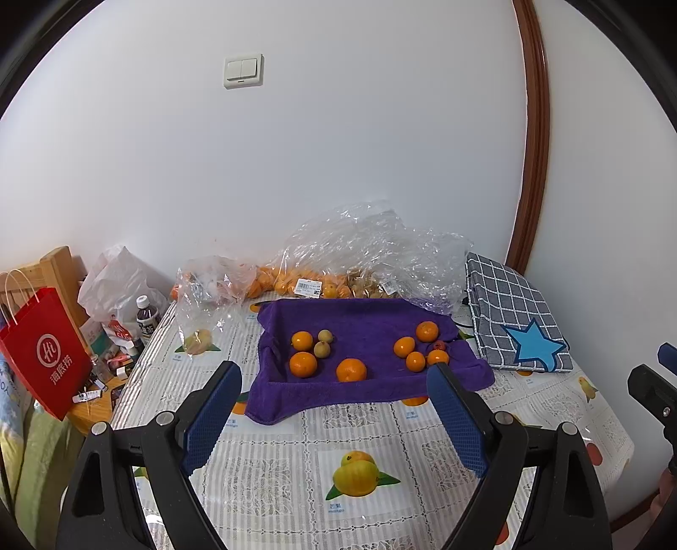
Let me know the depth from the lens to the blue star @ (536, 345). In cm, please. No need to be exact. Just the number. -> 41
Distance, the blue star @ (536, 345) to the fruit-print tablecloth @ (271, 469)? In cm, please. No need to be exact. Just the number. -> 53
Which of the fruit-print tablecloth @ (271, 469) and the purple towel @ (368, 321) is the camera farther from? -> purple towel
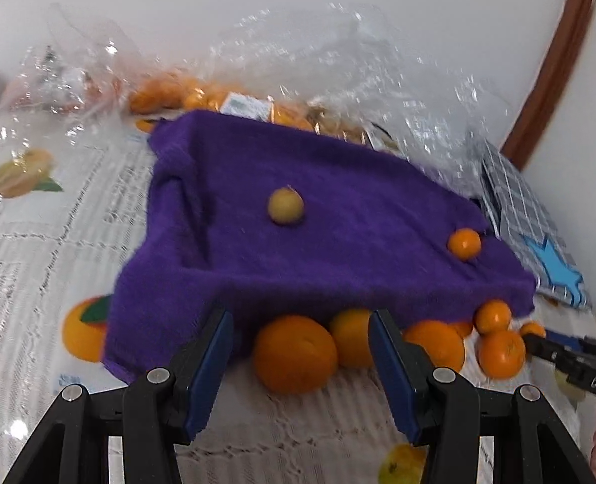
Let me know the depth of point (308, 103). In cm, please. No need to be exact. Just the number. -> 39
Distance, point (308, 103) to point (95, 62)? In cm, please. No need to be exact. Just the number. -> 28
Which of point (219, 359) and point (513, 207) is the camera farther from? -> point (513, 207)
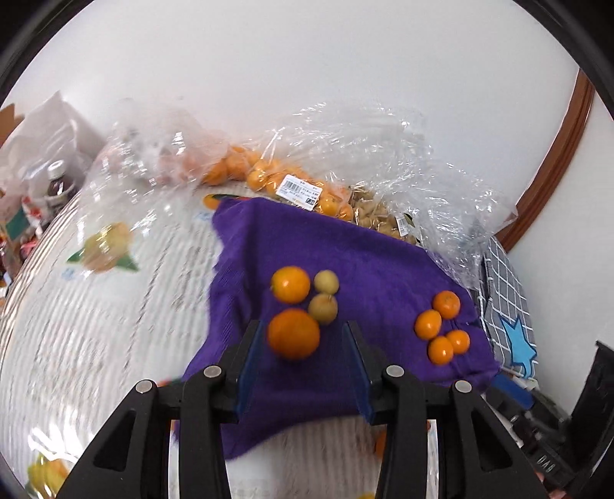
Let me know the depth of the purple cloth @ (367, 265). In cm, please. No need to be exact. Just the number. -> 30
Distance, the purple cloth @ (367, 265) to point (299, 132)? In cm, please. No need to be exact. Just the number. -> 22
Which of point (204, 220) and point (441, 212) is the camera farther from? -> point (441, 212)
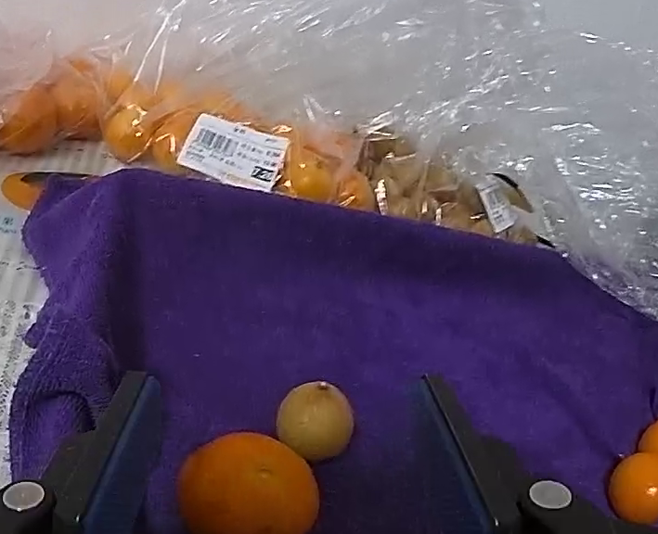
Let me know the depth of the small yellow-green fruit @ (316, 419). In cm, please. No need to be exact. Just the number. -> 19
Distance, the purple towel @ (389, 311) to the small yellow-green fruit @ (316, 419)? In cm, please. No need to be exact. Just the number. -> 11
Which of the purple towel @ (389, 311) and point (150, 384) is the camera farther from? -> purple towel @ (389, 311)
